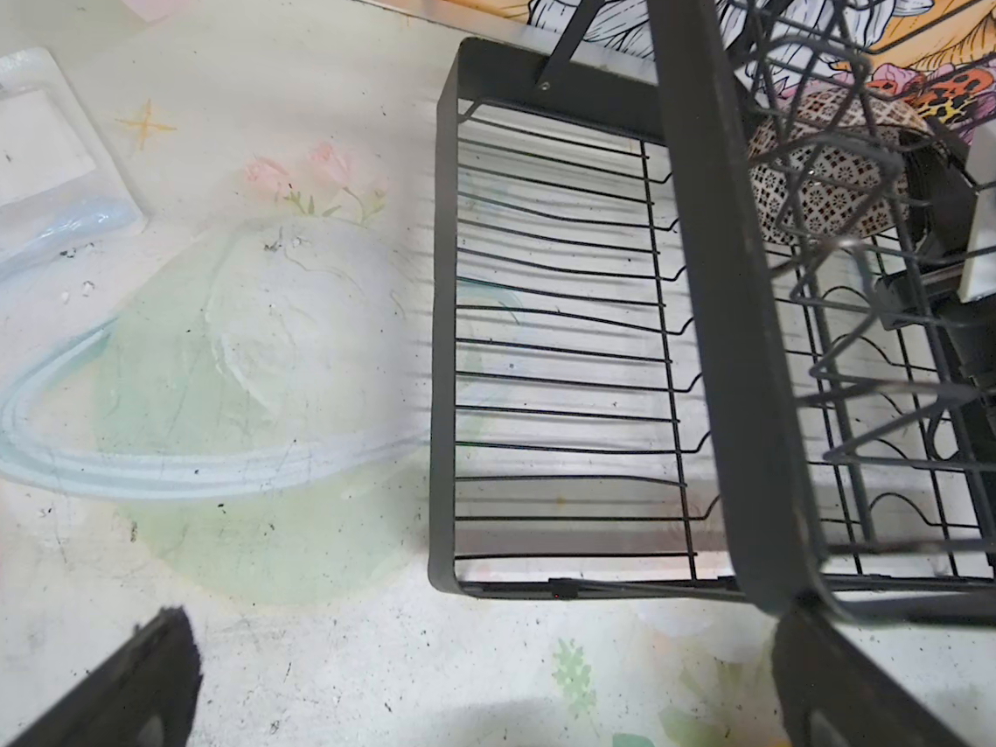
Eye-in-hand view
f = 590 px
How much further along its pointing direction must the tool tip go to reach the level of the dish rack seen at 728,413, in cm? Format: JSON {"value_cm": 3.7}
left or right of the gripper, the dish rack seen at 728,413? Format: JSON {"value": "right"}
